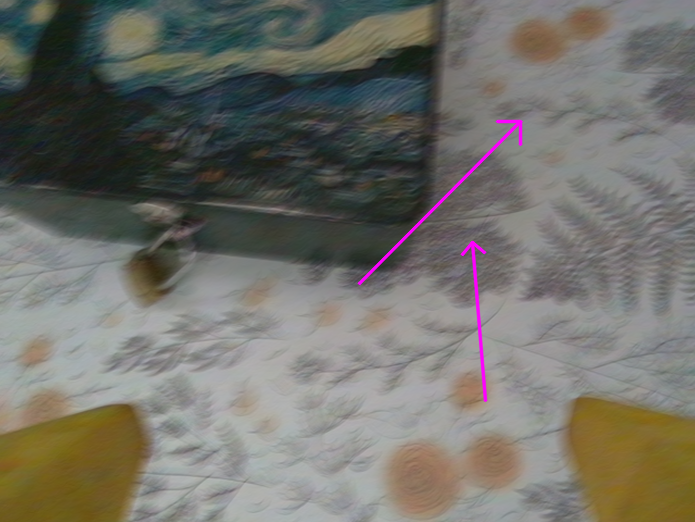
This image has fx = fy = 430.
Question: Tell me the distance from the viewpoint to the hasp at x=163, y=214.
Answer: 7.9 in

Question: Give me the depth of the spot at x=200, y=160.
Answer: 7.6 in

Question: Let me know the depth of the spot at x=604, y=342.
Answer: 9.7 in

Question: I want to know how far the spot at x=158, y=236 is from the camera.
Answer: 9.8 in

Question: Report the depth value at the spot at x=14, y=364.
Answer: 10.1 in

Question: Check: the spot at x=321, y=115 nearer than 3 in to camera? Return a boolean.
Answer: false

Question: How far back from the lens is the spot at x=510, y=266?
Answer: 10.3 in

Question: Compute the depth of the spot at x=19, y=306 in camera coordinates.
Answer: 10.5 in

